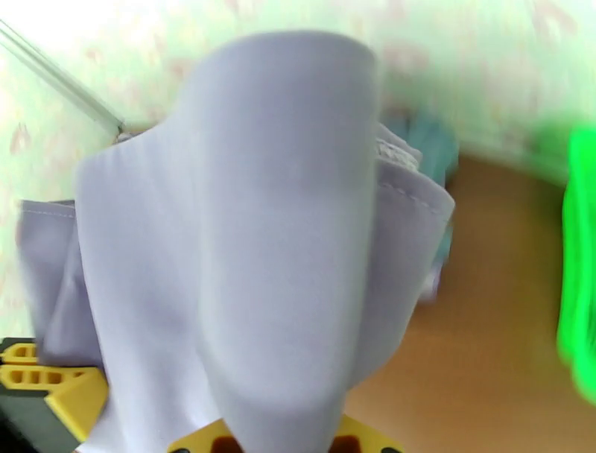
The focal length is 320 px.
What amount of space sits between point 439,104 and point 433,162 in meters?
0.112

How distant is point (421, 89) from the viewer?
0.311m

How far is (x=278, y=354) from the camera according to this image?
0.210ft

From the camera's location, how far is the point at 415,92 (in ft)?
1.046

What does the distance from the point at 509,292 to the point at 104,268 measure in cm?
34.7

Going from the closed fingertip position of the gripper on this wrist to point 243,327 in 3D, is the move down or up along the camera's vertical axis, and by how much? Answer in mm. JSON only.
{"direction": "up", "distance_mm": 32}

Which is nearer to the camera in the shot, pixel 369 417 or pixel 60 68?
pixel 369 417

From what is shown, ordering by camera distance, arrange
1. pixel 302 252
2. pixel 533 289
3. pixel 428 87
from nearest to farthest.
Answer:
pixel 302 252, pixel 533 289, pixel 428 87

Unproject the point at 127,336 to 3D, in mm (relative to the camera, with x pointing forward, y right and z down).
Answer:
(119, -72, 39)

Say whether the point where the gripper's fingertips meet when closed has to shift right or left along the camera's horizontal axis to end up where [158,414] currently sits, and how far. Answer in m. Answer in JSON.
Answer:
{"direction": "left", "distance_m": 0.063}

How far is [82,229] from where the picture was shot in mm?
123

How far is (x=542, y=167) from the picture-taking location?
0.933 feet

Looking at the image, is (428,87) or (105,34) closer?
(428,87)

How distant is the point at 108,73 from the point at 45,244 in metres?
0.528

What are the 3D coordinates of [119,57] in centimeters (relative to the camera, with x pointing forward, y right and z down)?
(40.5, -30.5, -33.3)

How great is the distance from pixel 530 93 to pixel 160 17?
18.35 inches

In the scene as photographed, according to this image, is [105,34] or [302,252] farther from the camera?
[105,34]

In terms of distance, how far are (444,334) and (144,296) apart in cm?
27.7

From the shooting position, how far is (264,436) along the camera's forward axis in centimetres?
6.6

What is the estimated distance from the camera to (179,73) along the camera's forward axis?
429 mm

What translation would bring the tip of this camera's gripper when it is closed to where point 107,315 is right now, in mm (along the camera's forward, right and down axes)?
(31, -86, -18)

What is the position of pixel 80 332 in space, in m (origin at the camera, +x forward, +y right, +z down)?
(0.128, -0.110, 0.045)

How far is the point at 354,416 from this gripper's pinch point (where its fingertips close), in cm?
23.7

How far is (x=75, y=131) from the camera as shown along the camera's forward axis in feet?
1.701

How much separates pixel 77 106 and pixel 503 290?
0.805 meters

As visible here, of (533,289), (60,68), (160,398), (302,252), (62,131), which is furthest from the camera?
(62,131)

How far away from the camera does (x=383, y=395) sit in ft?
0.919
